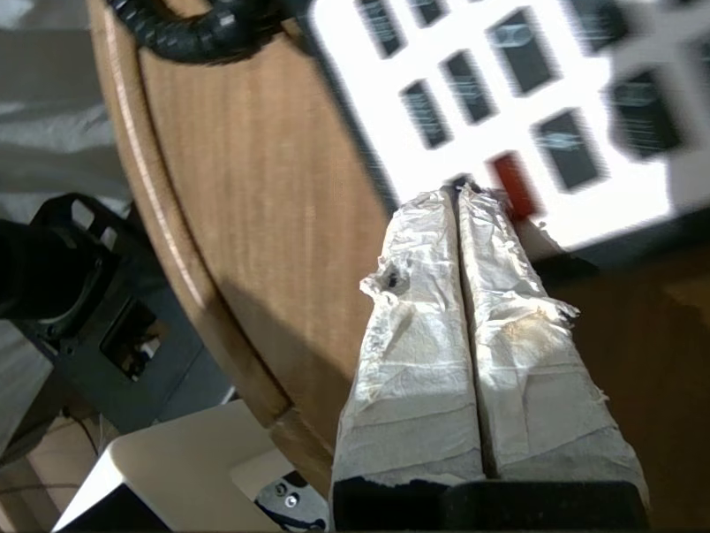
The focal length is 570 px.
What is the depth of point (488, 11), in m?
0.106
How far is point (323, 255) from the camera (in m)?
0.184
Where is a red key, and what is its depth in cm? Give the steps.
Pixel: (505, 164)
Edge pixels: (502, 155), (526, 218)
Apparent size = √((526 - 502)² + (218 - 155)²) = 67 px
Real size ≈ 1.4 cm
Depth = focal length × real size / apparent size = 570 × 1.4 / 67 = 11.9 cm
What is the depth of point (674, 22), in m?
0.087
